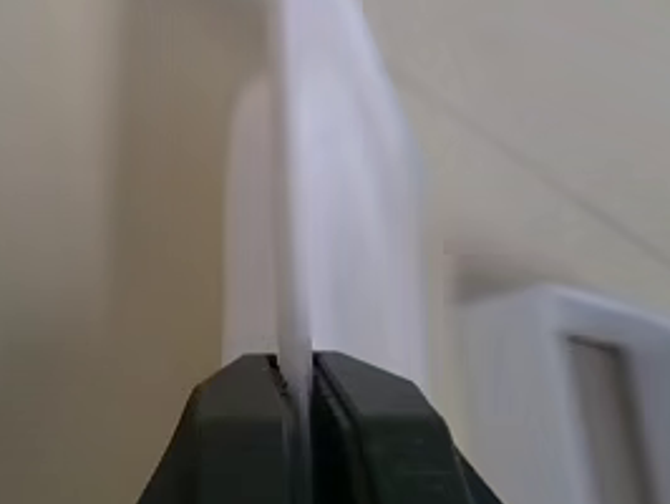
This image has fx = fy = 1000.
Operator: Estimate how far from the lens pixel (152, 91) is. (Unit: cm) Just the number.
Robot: 13.6
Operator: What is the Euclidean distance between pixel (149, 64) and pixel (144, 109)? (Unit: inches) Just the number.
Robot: 0.3
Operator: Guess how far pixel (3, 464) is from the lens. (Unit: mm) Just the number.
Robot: 99
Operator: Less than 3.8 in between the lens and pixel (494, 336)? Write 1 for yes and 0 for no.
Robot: 0
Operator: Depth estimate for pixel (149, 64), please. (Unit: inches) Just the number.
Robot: 5.4
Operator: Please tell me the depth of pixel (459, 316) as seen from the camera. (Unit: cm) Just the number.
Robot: 19.8
